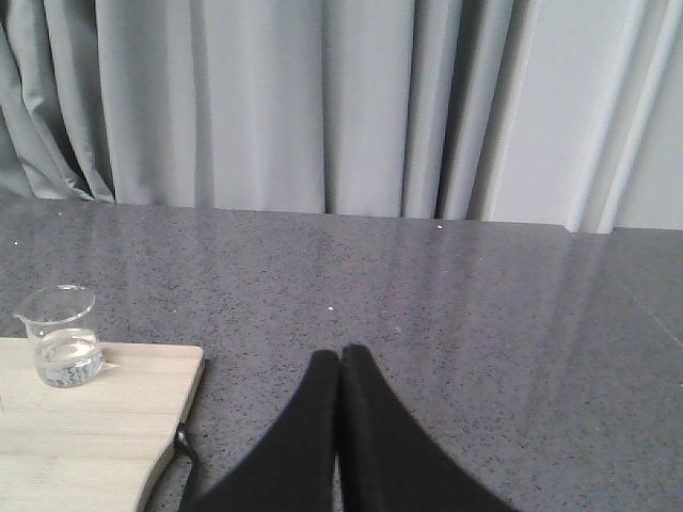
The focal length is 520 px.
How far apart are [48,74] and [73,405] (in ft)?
1.50

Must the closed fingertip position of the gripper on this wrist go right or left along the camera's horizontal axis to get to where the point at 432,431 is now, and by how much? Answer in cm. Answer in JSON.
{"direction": "right", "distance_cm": 6.5}

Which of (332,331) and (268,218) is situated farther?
(268,218)

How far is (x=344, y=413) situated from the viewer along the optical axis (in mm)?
91

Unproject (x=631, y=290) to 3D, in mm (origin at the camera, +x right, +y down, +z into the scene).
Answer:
(333, 54, 615)

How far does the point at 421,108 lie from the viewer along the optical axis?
2.249 ft

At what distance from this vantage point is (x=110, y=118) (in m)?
0.68

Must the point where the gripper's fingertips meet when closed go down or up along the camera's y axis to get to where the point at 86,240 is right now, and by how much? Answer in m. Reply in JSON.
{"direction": "up", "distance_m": 0.036}

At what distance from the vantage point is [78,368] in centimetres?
38.5

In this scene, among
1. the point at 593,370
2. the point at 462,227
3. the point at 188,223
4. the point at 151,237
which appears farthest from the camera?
the point at 462,227

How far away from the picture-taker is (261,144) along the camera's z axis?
2.324ft

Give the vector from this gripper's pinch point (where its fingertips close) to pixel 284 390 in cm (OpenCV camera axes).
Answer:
(-5.0, 8.7, 30.8)

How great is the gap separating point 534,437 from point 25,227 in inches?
24.32

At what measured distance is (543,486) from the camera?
14.16 inches

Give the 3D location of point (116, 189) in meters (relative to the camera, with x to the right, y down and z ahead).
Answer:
(-0.318, -0.077, 0.730)

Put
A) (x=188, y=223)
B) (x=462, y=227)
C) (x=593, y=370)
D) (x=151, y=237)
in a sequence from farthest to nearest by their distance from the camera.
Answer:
(x=462, y=227)
(x=188, y=223)
(x=151, y=237)
(x=593, y=370)

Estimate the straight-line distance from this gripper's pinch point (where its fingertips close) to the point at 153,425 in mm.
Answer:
292

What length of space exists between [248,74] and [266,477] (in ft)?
2.20

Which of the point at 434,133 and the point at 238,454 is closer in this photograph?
the point at 238,454

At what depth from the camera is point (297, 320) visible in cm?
51.4

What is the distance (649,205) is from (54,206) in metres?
0.84

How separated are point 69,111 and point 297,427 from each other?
704 millimetres

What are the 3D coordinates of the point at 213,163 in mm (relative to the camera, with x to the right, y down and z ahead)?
(-189, -116, 750)

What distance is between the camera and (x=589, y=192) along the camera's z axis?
742 millimetres

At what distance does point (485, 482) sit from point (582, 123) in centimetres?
52.3

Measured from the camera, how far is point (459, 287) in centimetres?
59.3

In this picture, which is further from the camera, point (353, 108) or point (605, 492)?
point (353, 108)
